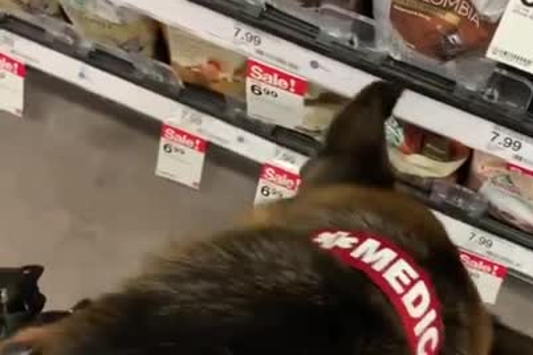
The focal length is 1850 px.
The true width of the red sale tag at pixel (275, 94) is 0.07 m.
